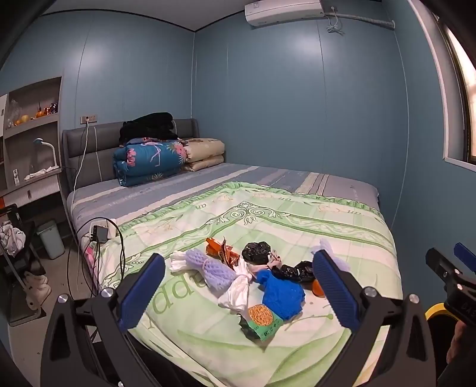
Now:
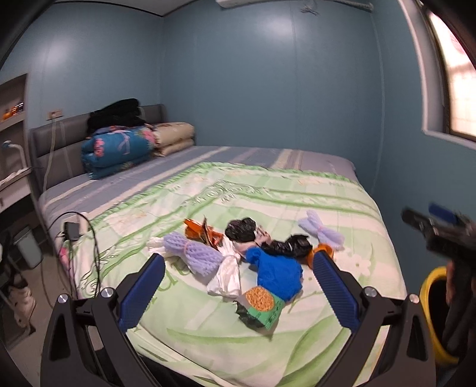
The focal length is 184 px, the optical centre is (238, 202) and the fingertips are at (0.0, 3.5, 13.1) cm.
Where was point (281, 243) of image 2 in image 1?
[290, 268]
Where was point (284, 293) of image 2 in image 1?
[284, 313]
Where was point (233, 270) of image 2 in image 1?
[243, 288]
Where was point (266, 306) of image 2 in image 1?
[264, 322]
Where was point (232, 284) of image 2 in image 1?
[240, 300]
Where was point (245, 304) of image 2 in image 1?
[247, 318]
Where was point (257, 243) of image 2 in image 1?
[269, 266]
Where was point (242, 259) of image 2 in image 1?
[253, 279]
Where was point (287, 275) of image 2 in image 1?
[290, 298]
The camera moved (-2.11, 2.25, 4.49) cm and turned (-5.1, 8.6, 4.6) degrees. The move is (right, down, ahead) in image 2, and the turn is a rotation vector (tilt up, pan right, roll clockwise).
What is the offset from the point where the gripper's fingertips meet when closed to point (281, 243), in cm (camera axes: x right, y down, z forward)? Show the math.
In image 1: (290, 268)
Lens distortion: too large to triangulate
Depth ≈ 37.1 cm
Right of the camera ≈ 9.0 cm
Down from the camera ≈ 8.6 cm
From the fingertips = (right, down, depth) - fingertips = (9.0, 8.6, 37.1) - (0.0, 3.5, 13.1) = (9.0, 5.1, 24.0) cm
Between the fingers? no
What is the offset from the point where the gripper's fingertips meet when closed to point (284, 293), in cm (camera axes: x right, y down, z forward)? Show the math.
In image 1: (284, 313)
Lens distortion: too large to triangulate
Depth ≈ 26.8 cm
Right of the camera ≈ 7.6 cm
Down from the camera ≈ 15.0 cm
From the fingertips = (right, down, depth) - fingertips = (7.6, 15.0, 26.8) - (0.0, 3.5, 13.1) = (7.6, 11.5, 13.7) cm
Between the fingers? no
